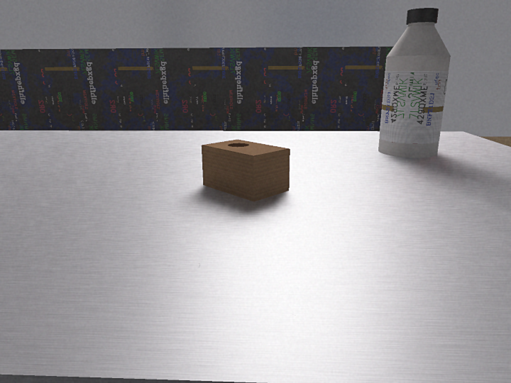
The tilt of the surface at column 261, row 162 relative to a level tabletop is 90°.
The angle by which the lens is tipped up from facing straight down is 73°.
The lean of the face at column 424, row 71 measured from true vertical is 1°.
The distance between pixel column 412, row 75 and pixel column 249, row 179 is 22.9 centimeters.
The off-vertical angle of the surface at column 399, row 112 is 0°.
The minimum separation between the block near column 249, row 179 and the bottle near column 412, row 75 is 17.8 centimeters.
